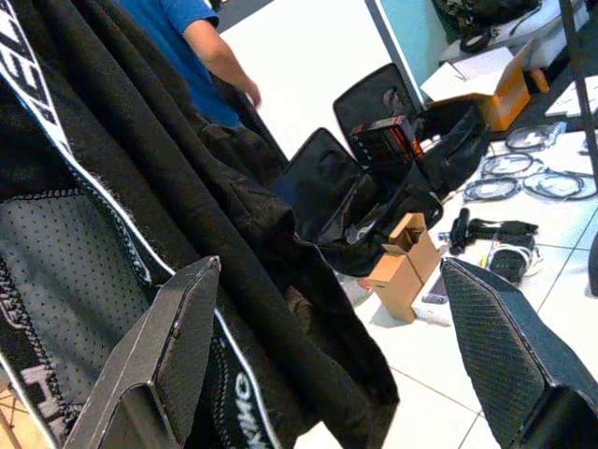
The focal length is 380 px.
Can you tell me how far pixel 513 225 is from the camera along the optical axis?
1122mm

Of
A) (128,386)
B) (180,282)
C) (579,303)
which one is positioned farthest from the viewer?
(579,303)

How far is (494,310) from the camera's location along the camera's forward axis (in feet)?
0.277

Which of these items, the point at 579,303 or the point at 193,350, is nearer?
the point at 193,350

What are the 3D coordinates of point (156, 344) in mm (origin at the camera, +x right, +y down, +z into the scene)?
(-29, 25, 74)

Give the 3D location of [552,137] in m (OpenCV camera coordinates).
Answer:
(0.909, -0.296, 1.349)

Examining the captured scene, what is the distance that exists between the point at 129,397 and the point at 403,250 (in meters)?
1.081

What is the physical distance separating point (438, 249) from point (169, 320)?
1196mm

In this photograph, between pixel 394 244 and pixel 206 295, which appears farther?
pixel 394 244

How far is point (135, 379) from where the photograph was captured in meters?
0.068

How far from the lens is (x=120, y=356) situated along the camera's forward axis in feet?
0.244

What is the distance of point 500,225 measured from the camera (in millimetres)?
1146

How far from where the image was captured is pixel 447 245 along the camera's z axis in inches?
47.82

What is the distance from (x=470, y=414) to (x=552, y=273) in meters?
0.431

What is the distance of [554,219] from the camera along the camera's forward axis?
1.100 metres

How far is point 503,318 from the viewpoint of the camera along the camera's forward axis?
8.1cm

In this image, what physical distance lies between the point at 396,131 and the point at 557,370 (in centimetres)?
141.5

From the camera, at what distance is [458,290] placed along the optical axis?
0.103 metres

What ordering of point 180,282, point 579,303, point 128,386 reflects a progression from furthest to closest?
1. point 579,303
2. point 180,282
3. point 128,386

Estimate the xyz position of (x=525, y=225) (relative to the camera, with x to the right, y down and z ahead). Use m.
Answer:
(0.664, 0.019, 1.104)

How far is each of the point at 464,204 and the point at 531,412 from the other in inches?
55.30

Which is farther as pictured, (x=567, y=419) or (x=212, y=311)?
(x=212, y=311)

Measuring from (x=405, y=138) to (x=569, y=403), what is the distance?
1.411 meters
